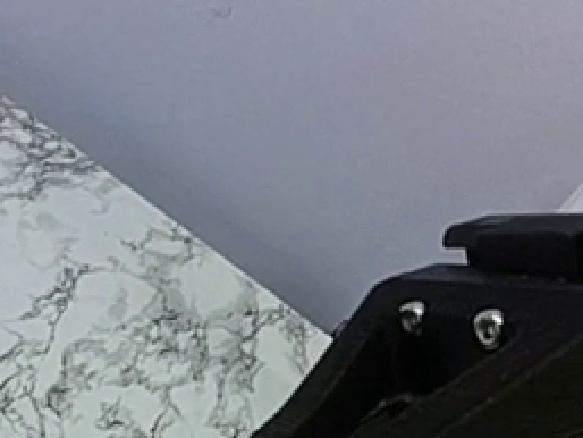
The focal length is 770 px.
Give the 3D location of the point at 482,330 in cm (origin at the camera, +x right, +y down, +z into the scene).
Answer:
(3.4, 1.9, 13.3)

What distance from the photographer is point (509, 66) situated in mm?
667

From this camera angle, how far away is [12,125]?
2.173 ft

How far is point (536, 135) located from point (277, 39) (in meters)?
0.251

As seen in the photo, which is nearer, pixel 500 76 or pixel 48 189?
pixel 48 189

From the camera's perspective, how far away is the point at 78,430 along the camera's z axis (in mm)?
418

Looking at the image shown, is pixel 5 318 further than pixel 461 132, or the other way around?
pixel 461 132

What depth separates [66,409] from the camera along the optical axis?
1.398 ft

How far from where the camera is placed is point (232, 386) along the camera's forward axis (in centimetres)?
54.9

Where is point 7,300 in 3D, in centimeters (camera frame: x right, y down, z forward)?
(-18.3, 4.9, 47.1)

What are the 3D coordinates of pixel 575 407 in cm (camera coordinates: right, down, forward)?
(4.5, 2.9, 11.4)

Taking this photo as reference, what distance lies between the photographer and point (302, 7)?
0.688 metres

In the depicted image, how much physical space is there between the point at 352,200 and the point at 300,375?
18.5cm

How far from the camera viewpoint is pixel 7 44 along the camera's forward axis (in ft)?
2.448

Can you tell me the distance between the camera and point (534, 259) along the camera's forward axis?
15.0 centimetres

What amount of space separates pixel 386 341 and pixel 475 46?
56.7cm

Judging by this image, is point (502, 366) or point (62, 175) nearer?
point (502, 366)

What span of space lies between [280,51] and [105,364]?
35.1 cm

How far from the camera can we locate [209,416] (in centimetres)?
50.5

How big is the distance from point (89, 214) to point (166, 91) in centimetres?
16.8

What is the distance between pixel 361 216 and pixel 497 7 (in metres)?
0.234

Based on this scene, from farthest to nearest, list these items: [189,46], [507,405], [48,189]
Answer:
[189,46] → [48,189] → [507,405]

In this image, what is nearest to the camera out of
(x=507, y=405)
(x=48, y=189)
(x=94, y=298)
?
(x=507, y=405)
